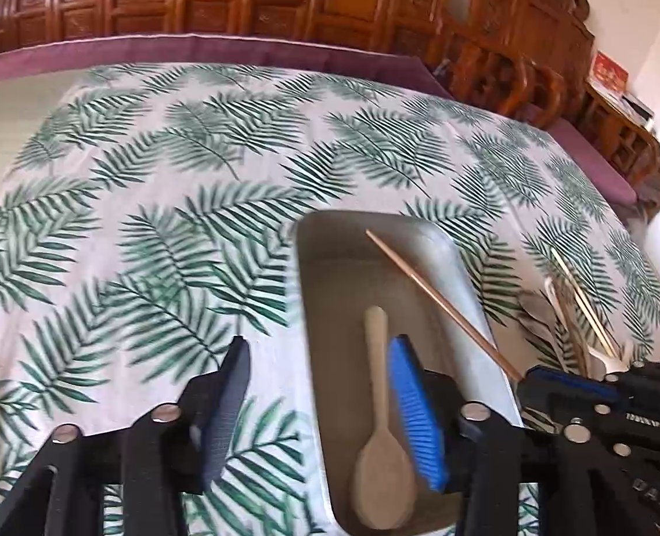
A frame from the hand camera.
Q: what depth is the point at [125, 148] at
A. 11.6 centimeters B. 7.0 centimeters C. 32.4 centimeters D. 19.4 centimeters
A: C
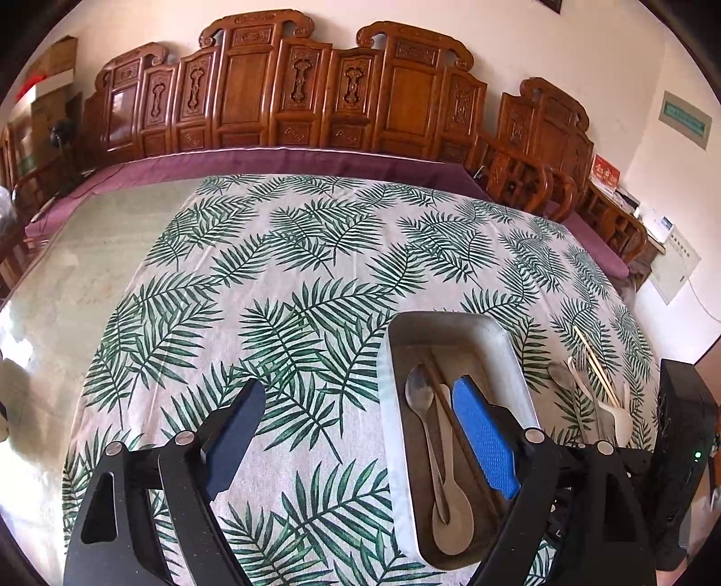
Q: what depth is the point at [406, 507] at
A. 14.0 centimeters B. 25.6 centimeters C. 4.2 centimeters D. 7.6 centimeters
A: A
